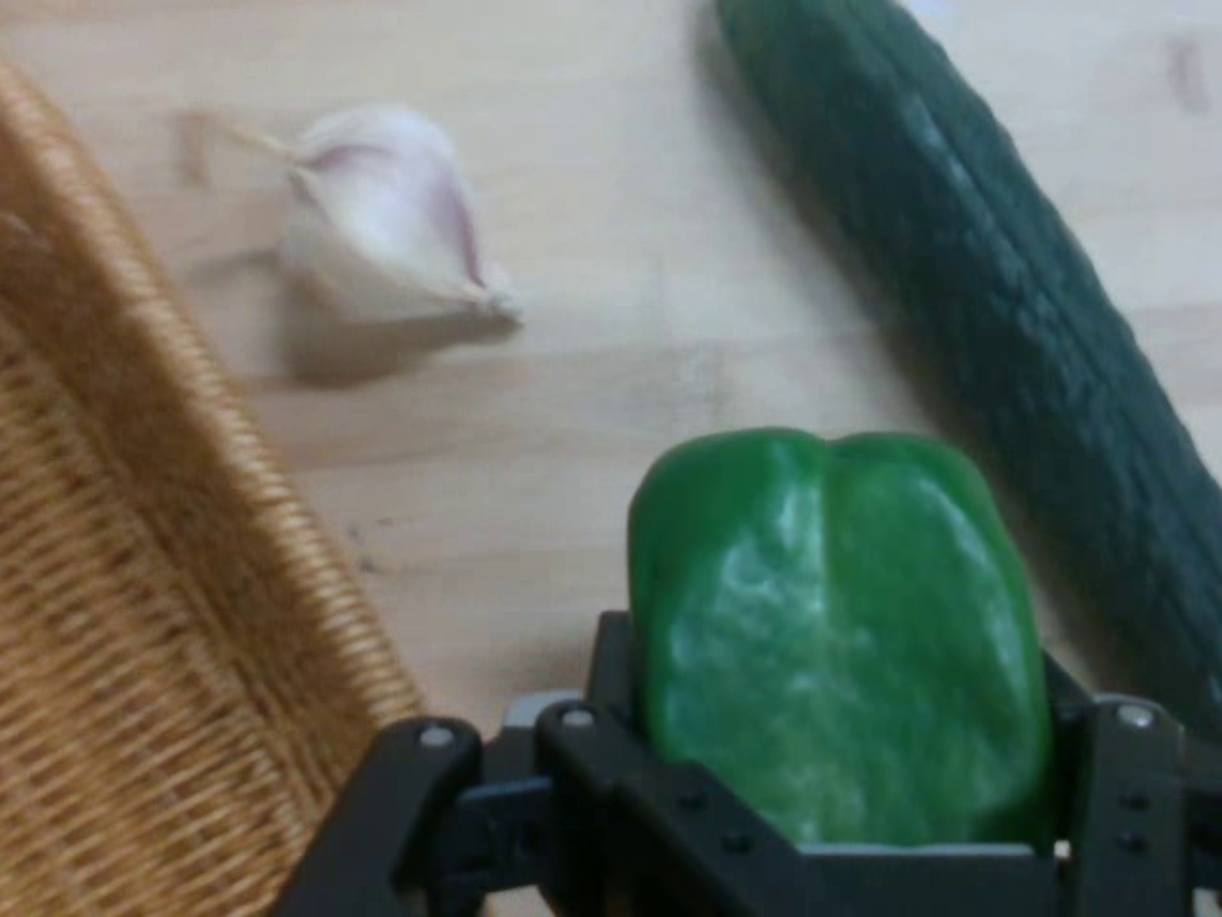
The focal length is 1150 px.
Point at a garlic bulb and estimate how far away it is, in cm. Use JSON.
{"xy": [379, 239], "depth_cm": 24.8}
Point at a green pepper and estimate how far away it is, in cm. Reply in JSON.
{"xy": [837, 648], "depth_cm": 14.1}
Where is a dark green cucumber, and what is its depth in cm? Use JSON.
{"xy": [927, 186], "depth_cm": 25.6}
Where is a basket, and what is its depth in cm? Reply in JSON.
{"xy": [201, 677], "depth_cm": 26.7}
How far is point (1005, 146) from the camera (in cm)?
25.7
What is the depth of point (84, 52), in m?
0.29
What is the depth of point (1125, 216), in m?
0.28
